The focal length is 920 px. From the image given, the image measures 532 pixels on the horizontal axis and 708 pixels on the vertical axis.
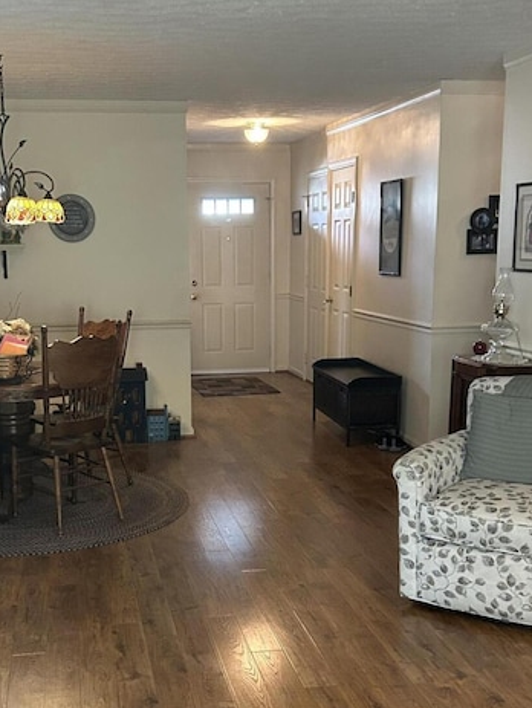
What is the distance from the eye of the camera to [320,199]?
9.12 metres

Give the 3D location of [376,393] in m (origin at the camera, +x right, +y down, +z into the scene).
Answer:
(0.81, 0.30, 6.82)

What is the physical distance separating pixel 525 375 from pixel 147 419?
121 inches

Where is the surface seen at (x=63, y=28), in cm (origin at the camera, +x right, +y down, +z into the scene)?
(-94, -150, 437)

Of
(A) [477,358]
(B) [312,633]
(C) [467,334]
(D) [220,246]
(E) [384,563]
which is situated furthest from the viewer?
(D) [220,246]

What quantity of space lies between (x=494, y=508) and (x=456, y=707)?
872 mm

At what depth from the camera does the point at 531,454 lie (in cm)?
403

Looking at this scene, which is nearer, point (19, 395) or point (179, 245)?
point (19, 395)

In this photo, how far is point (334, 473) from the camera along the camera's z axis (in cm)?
611

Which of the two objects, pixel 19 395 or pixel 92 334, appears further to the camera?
pixel 92 334

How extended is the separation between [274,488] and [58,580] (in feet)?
6.19

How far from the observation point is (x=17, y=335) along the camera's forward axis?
517 cm

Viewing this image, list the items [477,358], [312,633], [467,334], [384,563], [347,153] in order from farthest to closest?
[347,153] → [467,334] → [477,358] → [384,563] → [312,633]

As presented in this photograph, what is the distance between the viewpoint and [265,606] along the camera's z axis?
387 centimetres

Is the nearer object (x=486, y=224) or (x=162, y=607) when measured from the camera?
(x=162, y=607)

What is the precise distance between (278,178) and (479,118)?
414 cm

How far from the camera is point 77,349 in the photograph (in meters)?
4.77

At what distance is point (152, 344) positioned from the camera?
278 inches

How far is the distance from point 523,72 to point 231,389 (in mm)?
4850

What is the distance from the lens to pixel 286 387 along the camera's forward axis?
373 inches

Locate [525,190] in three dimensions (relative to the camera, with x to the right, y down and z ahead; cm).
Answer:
(145, -91, 535)

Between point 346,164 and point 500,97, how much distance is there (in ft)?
6.82

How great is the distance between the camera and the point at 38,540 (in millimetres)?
4653
